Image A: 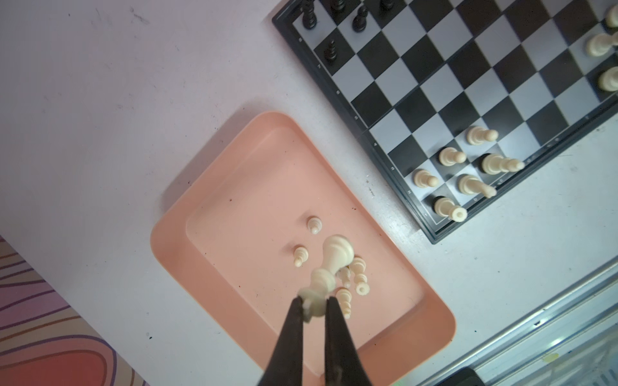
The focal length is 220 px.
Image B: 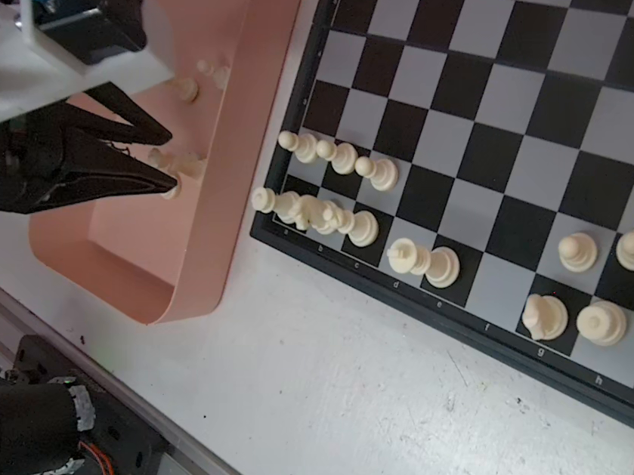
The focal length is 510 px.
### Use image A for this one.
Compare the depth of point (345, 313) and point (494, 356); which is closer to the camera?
point (345, 313)

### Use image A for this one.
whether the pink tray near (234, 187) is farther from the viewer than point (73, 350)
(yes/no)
No.

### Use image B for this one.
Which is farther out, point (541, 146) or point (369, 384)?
point (369, 384)

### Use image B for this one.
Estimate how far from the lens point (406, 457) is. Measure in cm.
26.6

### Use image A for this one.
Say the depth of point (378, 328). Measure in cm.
25.4

